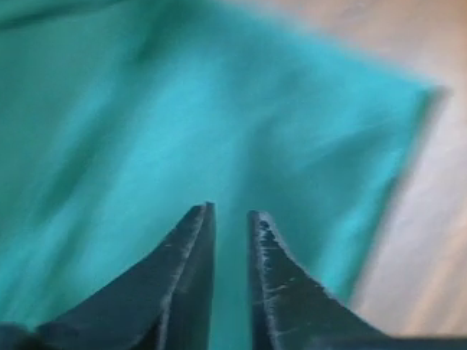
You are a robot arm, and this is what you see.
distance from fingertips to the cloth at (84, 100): 8 cm
